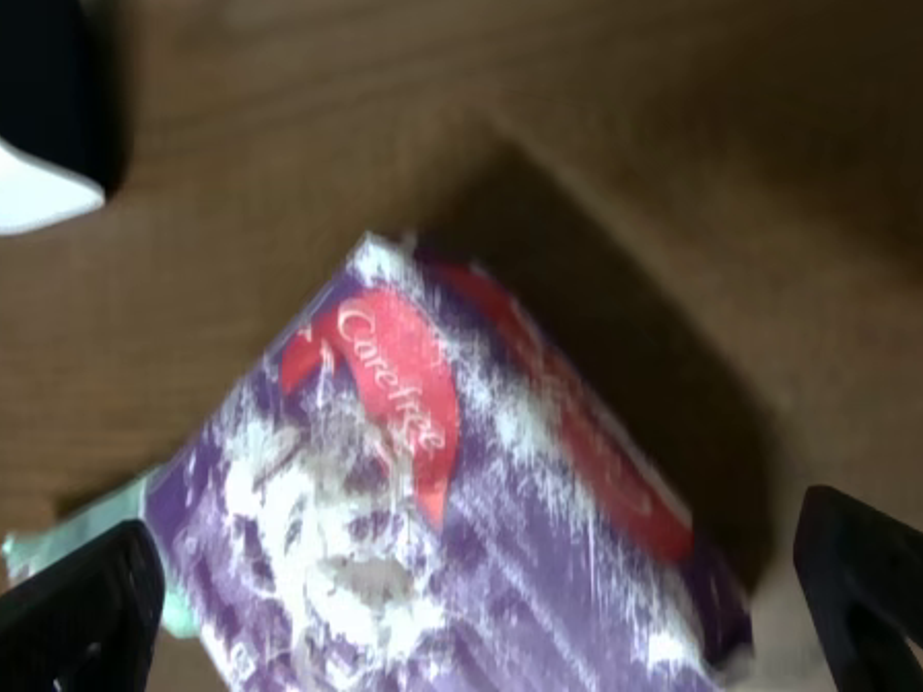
**Question:** Report the depth value at the purple packet. No need to be exact. Reply in plain English.
**Answer:** Depth: 15 centimeters.

